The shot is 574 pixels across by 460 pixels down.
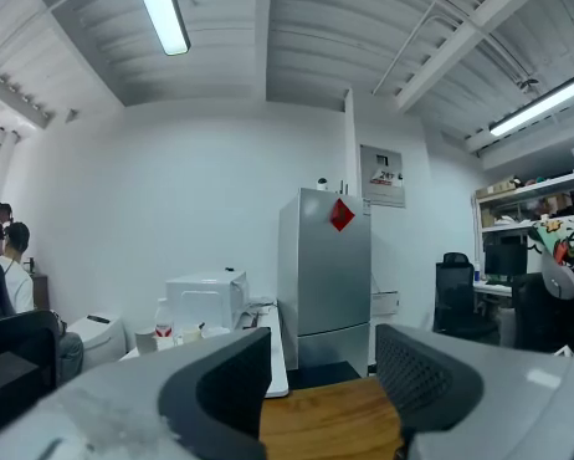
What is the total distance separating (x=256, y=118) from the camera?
1692 mm

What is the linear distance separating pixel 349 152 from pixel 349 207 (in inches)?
32.16

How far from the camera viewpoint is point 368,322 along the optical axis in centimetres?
105.1

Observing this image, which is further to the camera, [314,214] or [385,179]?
[385,179]

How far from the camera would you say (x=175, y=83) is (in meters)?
1.62

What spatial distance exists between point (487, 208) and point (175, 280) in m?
3.25

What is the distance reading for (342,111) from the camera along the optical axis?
1783 millimetres

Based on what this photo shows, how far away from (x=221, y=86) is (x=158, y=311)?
2.09 m

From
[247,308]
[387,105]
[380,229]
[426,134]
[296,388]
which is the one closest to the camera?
[296,388]

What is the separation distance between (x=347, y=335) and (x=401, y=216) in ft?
3.65

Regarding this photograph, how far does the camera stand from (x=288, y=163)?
165.2cm

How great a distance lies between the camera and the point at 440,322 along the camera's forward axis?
4.198ft

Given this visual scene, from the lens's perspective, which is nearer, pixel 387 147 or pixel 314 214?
pixel 314 214

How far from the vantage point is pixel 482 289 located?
4.147ft

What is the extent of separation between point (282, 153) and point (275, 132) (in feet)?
0.80

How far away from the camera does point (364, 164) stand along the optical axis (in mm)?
1486

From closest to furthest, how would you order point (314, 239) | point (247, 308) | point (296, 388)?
1. point (296, 388)
2. point (314, 239)
3. point (247, 308)

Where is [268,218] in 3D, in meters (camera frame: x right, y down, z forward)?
(-0.152, -0.099, 1.583)

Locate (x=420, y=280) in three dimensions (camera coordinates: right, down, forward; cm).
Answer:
(120.7, 47.2, 141.5)

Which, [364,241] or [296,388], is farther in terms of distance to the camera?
[364,241]

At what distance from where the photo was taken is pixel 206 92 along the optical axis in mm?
1682

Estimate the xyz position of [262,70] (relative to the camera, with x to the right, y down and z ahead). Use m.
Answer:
(-0.260, -1.382, 1.361)

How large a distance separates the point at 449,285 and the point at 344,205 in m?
1.46
